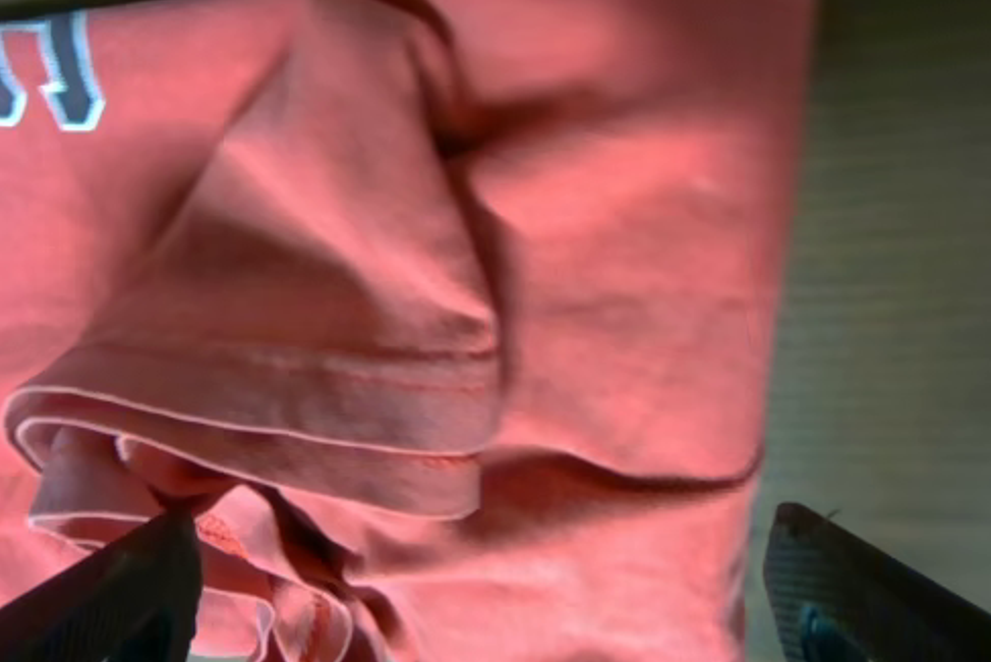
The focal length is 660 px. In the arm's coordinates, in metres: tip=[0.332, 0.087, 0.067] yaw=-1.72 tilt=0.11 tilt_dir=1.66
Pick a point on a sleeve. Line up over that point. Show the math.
Sleeve: at (444, 341)
Going straight down, the gripper lands at: (504, 375)
Offset right in the image ≈ -0.013 m
Offset up in the image ≈ 0.008 m
Image right, in the arm's axes = (cos(yaw), sin(yaw)) = (cos(-1.72), sin(-1.72)) = (-0.149, -0.989)
Image up, in the arm's axes = (-sin(yaw), cos(yaw)) = (0.989, -0.149)
Move = offset right × image right + offset up × image up = -0.013 × (-0.149, -0.989) + 0.008 × (0.989, -0.149) = (0.010, 0.012) m
New position = tip + move = (0.332, 0.087) + (0.010, 0.012) = (0.342, 0.099) m
Length of the move = √(0.010² + 0.012²) = 0.016 m
Lined up before the move (within 0.02 m)? 0.016 < 0.02, so yes
